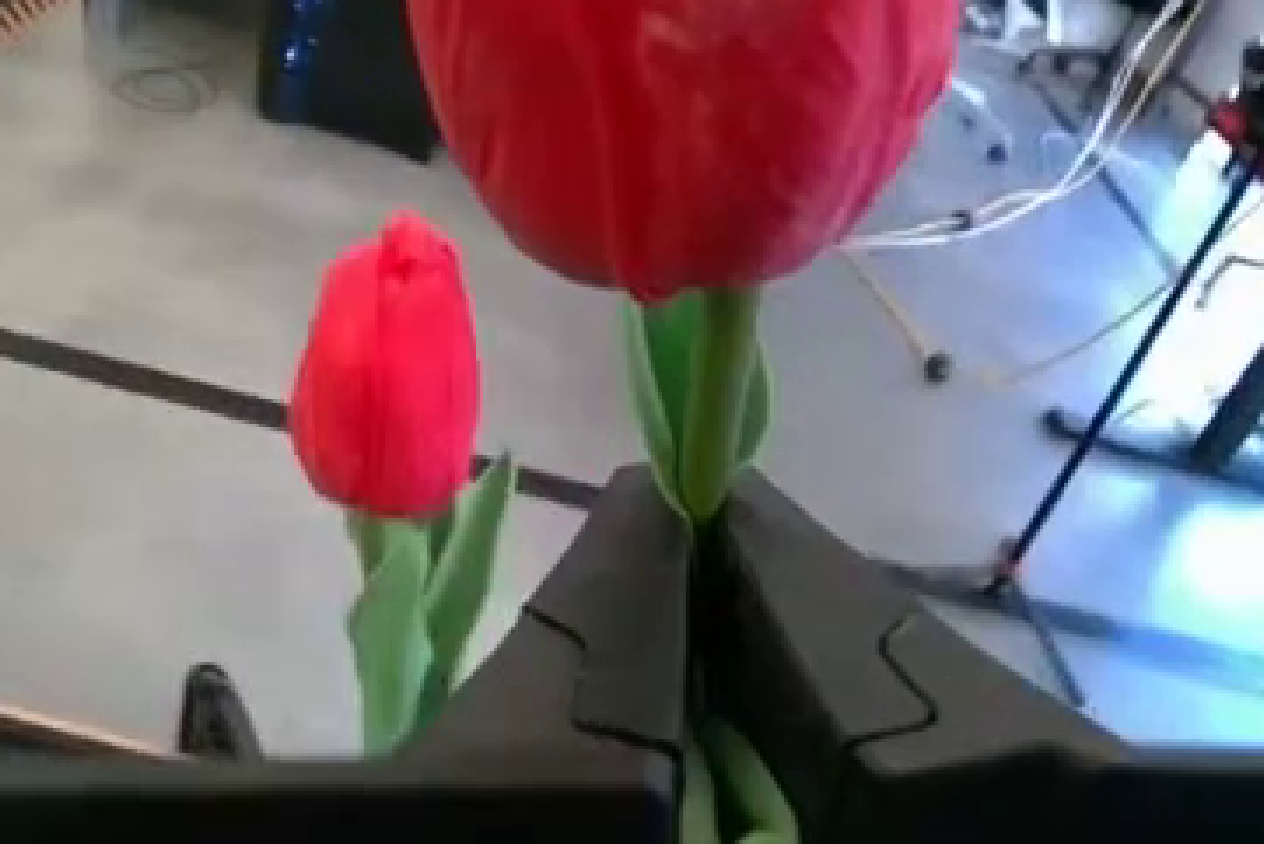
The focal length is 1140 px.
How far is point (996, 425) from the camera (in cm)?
257.8
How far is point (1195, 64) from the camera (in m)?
4.53
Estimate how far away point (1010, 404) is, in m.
2.68
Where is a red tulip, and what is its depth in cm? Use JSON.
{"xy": [383, 418], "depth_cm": 18.3}
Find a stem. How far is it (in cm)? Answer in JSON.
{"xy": [723, 358], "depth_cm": 9.3}
